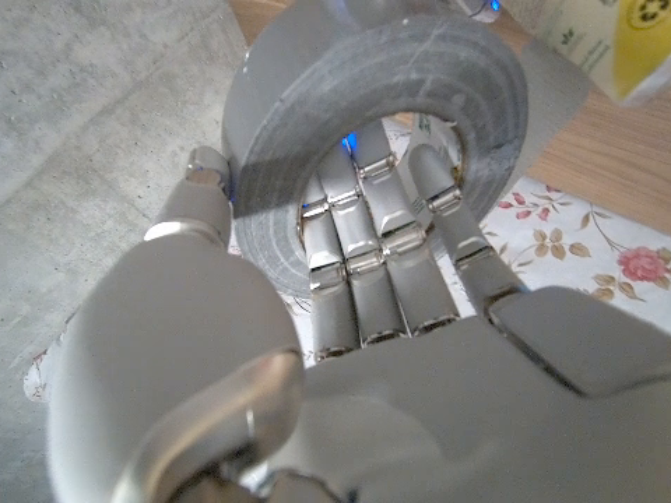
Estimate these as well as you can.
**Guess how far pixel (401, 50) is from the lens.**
It's 0.089m away.

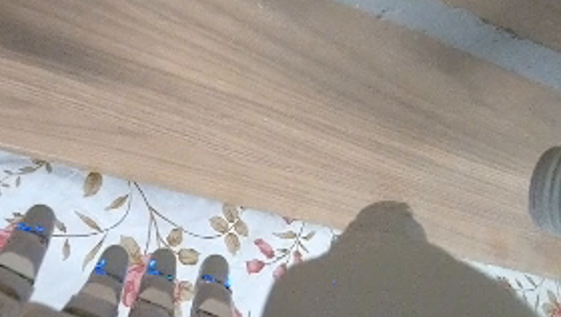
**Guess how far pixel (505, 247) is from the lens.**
It's 0.576m away.

